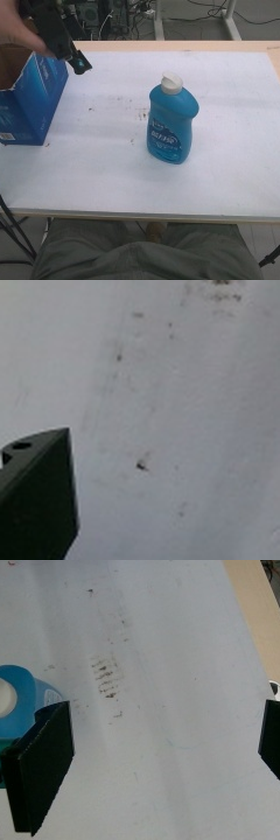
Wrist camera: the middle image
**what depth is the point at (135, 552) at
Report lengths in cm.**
32.7cm

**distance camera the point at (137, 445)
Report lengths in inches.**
13.0in

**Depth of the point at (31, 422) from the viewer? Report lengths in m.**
0.356m

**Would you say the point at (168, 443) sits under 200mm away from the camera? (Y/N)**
N

